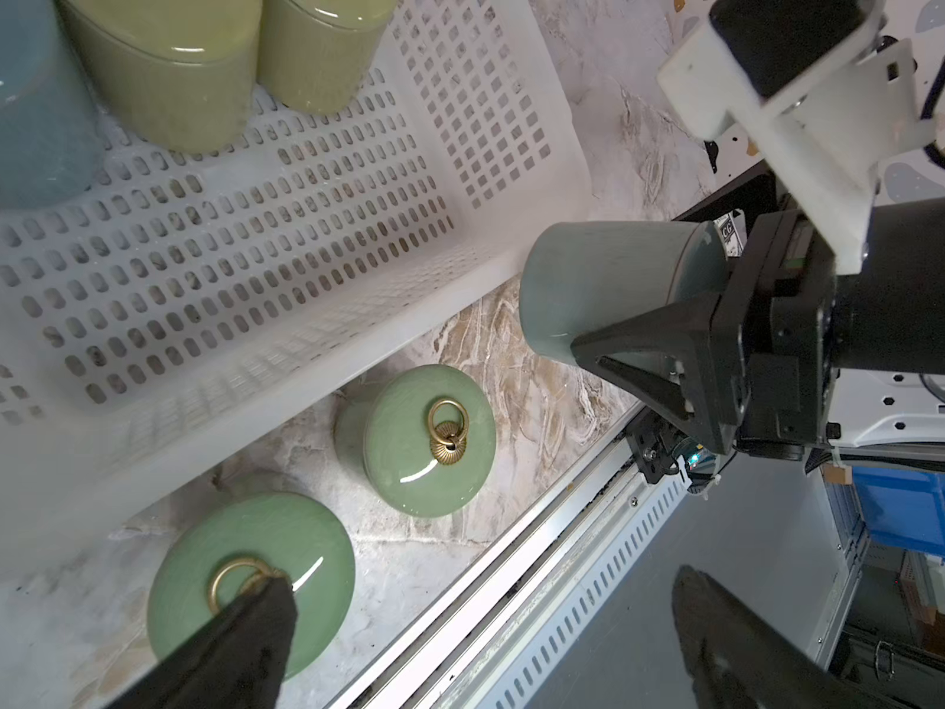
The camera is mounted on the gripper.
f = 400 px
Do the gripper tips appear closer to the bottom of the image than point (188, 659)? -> no
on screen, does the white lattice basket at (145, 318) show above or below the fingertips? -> above
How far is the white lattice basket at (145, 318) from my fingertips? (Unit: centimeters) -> approximately 23.7 centimeters
